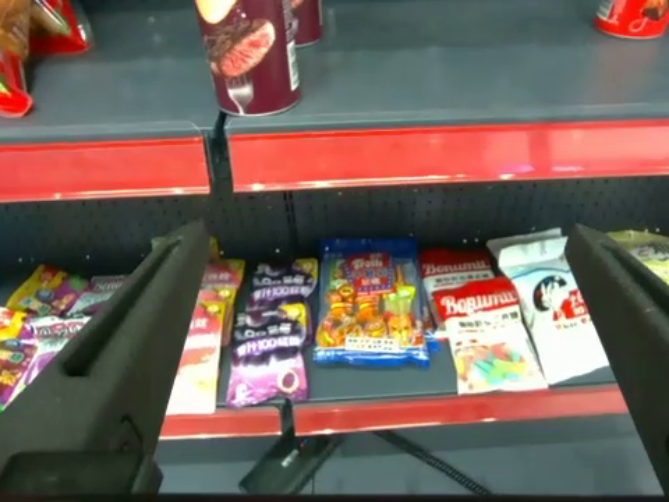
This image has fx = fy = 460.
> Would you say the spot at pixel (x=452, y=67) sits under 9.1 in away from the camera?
nope
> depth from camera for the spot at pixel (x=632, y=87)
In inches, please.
14.0 in
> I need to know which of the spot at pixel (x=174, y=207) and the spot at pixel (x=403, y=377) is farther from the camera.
the spot at pixel (x=174, y=207)
